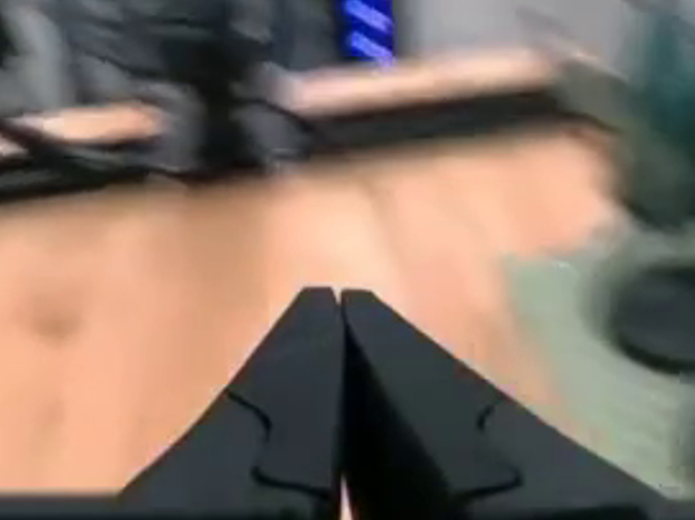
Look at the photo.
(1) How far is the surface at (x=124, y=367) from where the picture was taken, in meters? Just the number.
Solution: 0.557
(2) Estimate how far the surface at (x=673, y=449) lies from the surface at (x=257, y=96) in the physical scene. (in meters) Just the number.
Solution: 0.528
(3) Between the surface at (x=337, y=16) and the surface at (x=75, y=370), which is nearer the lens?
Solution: surface at (x=75, y=370)
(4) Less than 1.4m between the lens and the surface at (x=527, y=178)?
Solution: Yes
